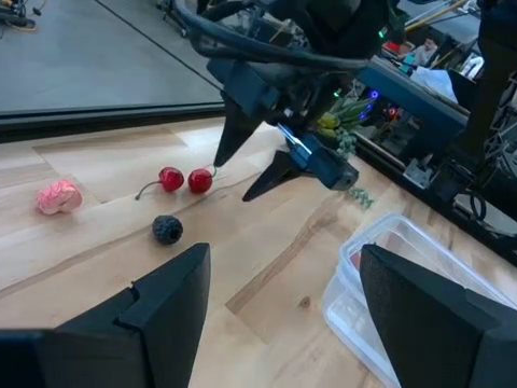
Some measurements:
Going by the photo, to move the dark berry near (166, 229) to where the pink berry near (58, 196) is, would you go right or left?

left

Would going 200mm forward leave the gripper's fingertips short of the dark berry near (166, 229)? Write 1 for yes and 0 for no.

0

